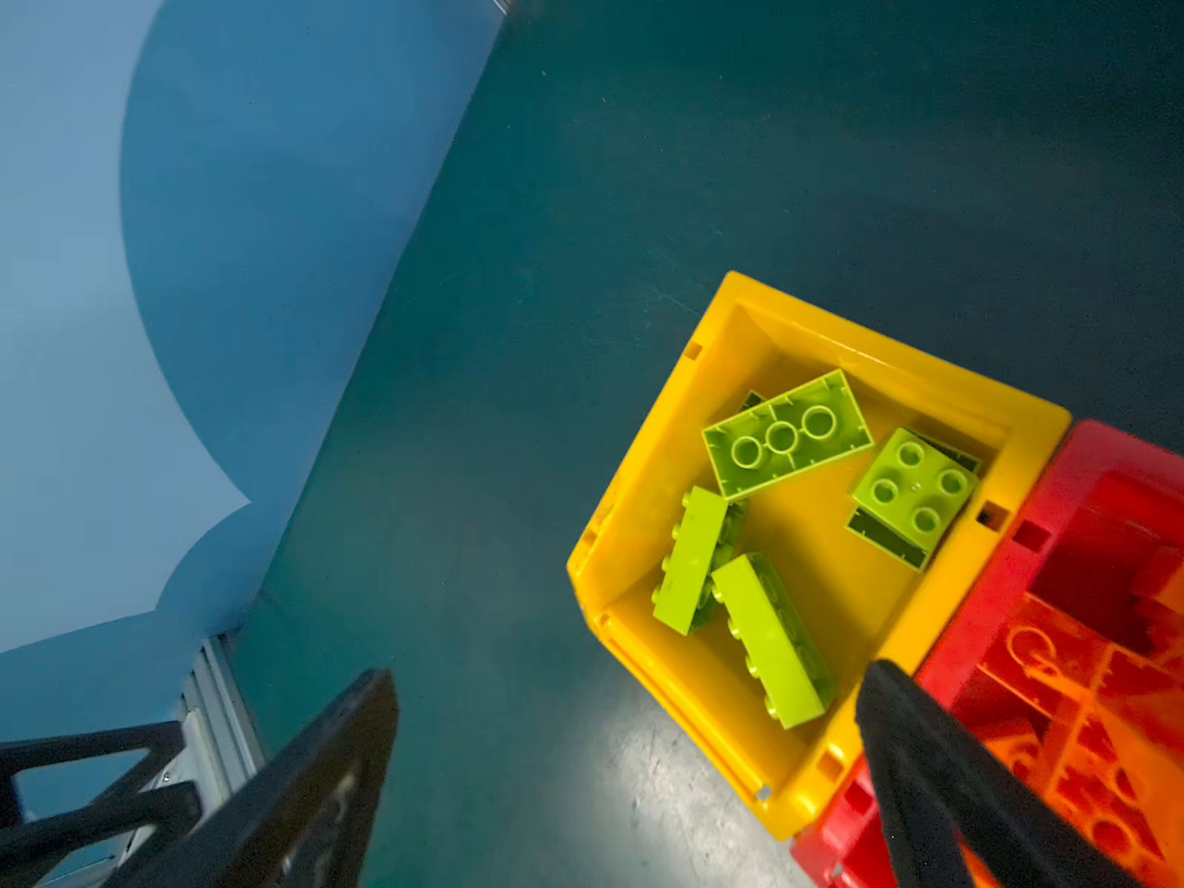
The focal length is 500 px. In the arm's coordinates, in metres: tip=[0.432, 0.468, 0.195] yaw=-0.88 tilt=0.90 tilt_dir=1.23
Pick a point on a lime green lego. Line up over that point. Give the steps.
Lime green lego: pixel (784, 661)
Spot straight below the gripper: (794, 613)
Error right in the image ≈ -0.002 m
Error up in the image ≈ -0.017 m
Image right, in the arm's axes = (cos(yaw), sin(yaw)) = (cos(-0.88), sin(-0.88)) = (0.637, -0.771)
Image up, in the arm's axes = (-sin(yaw), cos(yaw)) = (0.771, 0.637)
Move = error right * image right + error up * image up = -0.002 * (0.637, -0.771) + (-0.017) * (0.771, 0.637) = (-0.014, -0.009) m
New position = tip + move = (0.432, 0.468) + (-0.014, -0.009) = (0.418, 0.459) m
Length of the move = sqrt((-0.014)^2 + (-0.009)^2) = 0.017 m
Lined up to begin with (within 0.02 m)? 0.017 < 0.02, so yes
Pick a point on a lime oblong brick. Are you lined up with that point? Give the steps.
Lime oblong brick: pixel (705, 534)
Spot straight below the gripper: (794, 613)
Error right in the image ≈ -0.034 m
Error up in the image ≈ 0.033 m
Image right, in the arm's axes = (cos(yaw), sin(yaw)) = (cos(-0.88), sin(-0.88)) = (0.637, -0.771)
Image up, in the arm's axes = (-sin(yaw), cos(yaw)) = (0.771, 0.637)
Move = error right * image right + error up * image up = -0.034 * (0.637, -0.771) + 0.033 * (0.771, 0.637) = (0.004, 0.047) m
New position = tip + move = (0.432, 0.468) + (0.004, 0.047) = (0.436, 0.515) m
Length of the move = sqrt(0.004^2 + 0.047^2) = 0.047 m
Lined up (within 0.02 m)? 0.047 >= 0.02, so no
